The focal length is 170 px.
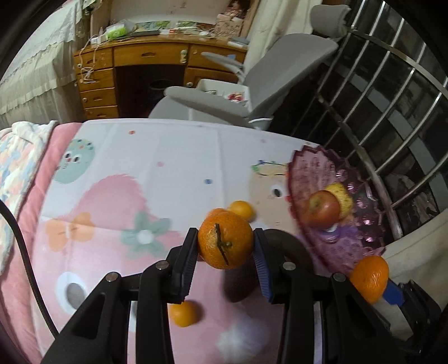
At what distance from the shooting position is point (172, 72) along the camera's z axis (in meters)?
1.186

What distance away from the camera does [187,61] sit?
80.5 cm

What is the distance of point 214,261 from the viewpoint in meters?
0.103

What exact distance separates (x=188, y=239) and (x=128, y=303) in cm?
5.5

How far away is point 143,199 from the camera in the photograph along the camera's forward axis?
246 mm

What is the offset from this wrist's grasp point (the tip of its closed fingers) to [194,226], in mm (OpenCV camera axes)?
(-41, 17, 112)

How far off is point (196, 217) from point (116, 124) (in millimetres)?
281

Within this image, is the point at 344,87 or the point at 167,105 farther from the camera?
the point at 167,105

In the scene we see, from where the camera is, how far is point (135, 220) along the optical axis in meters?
0.225

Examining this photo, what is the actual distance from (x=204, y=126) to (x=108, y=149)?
0.211 metres

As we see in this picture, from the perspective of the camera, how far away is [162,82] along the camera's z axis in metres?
1.244

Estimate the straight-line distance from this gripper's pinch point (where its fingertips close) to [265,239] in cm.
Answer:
3.8

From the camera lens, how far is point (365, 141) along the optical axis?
0.407 metres

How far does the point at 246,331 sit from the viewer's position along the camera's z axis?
0.569 ft

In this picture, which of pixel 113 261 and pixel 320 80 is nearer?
pixel 113 261

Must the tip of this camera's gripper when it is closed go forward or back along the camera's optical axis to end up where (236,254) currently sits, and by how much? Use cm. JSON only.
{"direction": "back", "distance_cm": 3.0}

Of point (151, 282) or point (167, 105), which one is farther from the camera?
point (167, 105)

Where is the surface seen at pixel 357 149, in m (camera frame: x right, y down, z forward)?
(0.445, -0.134, 0.433)

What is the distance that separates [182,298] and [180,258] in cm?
2.3

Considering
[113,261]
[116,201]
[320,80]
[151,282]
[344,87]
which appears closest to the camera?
[151,282]

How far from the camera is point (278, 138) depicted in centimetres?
40.7

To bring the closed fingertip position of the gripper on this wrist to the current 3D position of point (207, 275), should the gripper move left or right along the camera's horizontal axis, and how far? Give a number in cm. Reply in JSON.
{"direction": "left", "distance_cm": 2.1}

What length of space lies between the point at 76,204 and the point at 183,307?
23.2cm

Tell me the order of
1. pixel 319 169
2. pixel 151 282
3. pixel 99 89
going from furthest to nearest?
pixel 99 89, pixel 319 169, pixel 151 282

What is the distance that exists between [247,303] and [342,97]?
0.727 m

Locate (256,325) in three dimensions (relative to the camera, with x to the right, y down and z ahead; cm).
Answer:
(4.5, 18.7, 18.0)

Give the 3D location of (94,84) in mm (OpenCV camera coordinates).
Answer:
(-884, -724, 766)
